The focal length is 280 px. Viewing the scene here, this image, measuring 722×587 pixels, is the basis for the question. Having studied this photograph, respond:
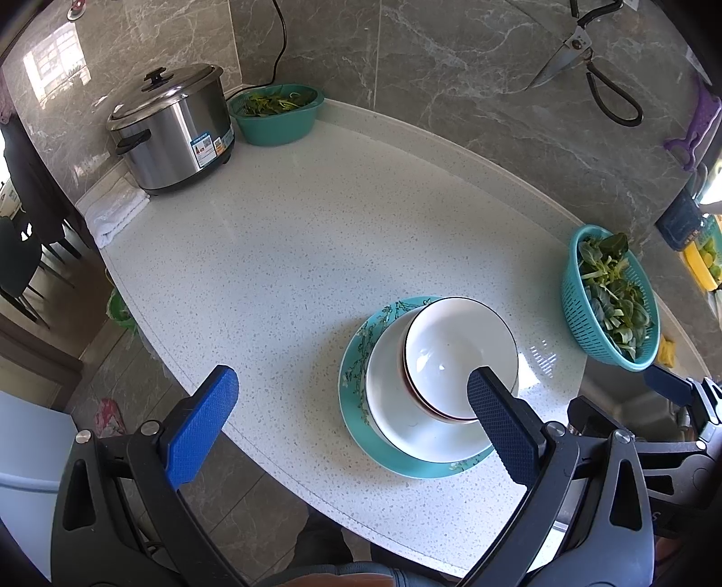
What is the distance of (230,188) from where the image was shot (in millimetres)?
429

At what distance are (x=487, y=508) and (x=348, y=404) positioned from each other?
0.816 feet

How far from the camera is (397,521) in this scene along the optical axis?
0.253 m

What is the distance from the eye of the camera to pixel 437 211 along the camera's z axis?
17.27 inches

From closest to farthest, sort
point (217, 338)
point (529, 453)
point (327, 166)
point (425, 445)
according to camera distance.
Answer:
point (529, 453) → point (425, 445) → point (217, 338) → point (327, 166)

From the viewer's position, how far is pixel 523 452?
64mm

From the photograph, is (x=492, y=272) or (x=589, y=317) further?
(x=492, y=272)

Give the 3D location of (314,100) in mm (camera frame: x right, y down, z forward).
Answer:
(-87, -380, 430)

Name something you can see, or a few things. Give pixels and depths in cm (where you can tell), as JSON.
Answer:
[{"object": "rice cooker", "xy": [174, 129], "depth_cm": 30.3}, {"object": "stacked dishes", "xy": [429, 384]}]

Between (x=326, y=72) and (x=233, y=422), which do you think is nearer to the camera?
(x=233, y=422)

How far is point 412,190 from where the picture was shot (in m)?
0.454

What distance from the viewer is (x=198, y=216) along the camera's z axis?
0.401 m

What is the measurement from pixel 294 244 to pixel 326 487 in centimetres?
32.5

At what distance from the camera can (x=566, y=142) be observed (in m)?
0.307

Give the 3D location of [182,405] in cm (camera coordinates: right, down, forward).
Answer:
(-6.0, 3.6, 7.5)

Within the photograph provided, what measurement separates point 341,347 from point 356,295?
0.233 feet

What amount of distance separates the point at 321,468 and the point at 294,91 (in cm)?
68.1

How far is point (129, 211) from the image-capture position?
0.377 m
